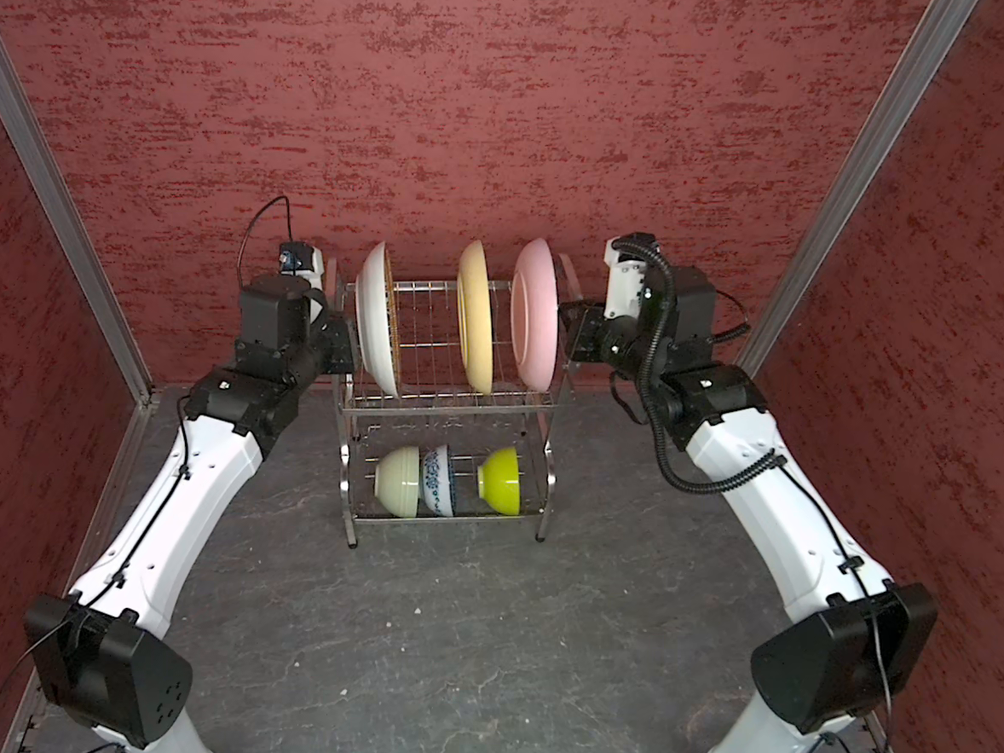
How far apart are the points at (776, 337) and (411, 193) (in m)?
0.725
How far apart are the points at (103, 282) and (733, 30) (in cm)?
100.7
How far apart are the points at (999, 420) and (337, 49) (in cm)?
90.8
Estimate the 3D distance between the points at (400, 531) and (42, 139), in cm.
78.6
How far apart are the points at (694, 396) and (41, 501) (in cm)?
91.5
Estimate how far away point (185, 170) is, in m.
0.920
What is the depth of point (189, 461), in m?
0.511
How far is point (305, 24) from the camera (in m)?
0.767
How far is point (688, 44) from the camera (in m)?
0.789
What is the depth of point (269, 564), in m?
0.993
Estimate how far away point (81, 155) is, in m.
0.911
